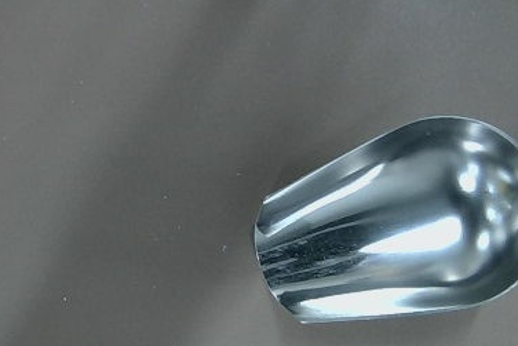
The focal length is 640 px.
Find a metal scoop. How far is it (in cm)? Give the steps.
Location: (427, 219)
Endpoints: (459, 118), (477, 303)
Size in the image = sqrt((477 - 459)^2 + (303 - 118)^2) = 186 px
Real size: about 9.3 cm
Depth = focal length * real size / size in the image = 640 * 9.3 / 186 = 32.0 cm
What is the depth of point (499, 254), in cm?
32.1
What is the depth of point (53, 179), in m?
0.363
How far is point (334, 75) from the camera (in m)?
0.366
